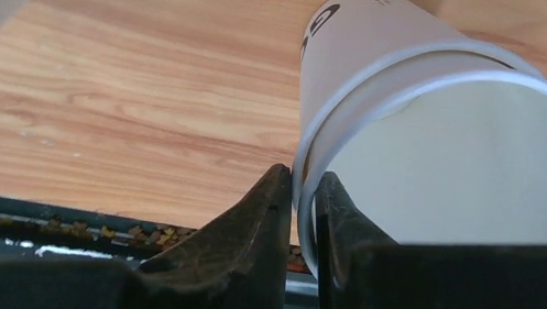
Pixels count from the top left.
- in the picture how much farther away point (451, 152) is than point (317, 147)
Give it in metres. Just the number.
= 0.044
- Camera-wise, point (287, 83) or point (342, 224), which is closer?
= point (342, 224)
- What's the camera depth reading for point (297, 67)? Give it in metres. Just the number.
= 0.244
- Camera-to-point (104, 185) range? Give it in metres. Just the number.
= 0.285
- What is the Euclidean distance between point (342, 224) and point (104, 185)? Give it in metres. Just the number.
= 0.221
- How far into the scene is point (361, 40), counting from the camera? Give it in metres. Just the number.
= 0.146
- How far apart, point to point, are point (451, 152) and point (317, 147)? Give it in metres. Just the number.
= 0.070
